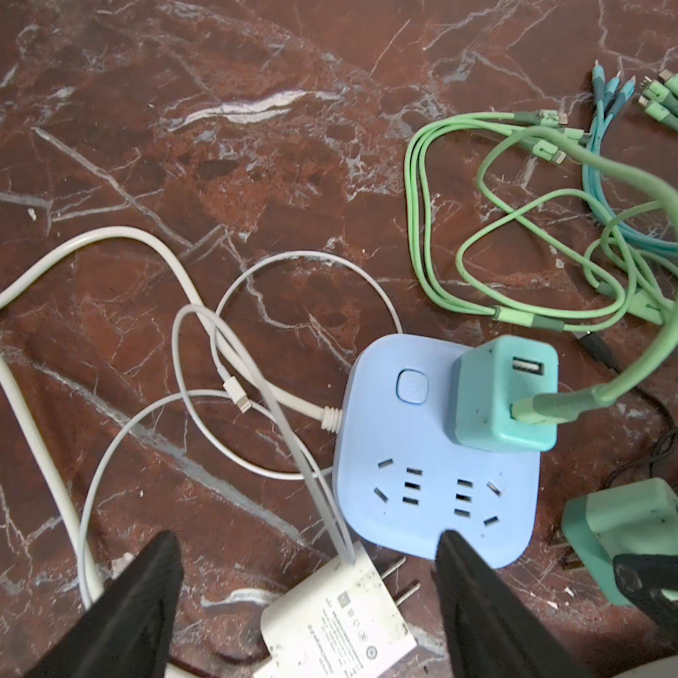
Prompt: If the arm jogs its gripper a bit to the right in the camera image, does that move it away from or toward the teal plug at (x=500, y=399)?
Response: Toward

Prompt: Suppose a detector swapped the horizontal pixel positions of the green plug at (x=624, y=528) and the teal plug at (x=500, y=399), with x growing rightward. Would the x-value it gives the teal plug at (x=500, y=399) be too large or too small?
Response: Too large

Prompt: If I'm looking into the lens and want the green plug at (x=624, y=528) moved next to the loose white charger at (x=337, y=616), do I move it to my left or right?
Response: Right

